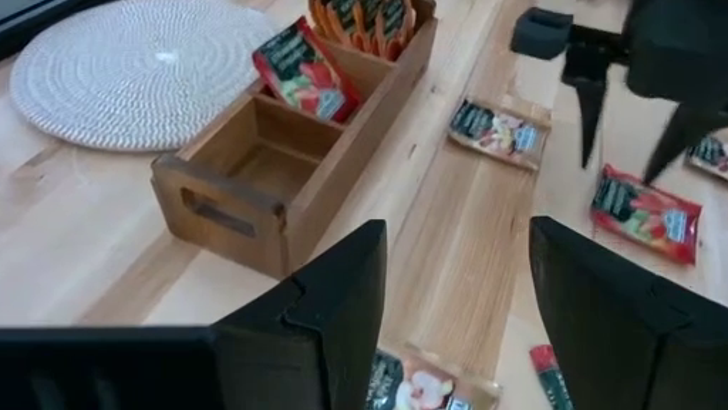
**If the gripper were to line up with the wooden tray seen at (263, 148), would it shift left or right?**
left

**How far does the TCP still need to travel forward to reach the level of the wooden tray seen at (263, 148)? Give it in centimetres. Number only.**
19.8

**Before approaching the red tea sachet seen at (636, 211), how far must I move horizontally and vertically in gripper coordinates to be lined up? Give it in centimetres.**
right by 14.6, down by 9.2

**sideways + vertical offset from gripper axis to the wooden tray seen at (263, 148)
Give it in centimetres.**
left by 11.6, down by 4.3

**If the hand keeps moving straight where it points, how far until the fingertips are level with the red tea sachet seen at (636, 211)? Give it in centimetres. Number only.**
20.4

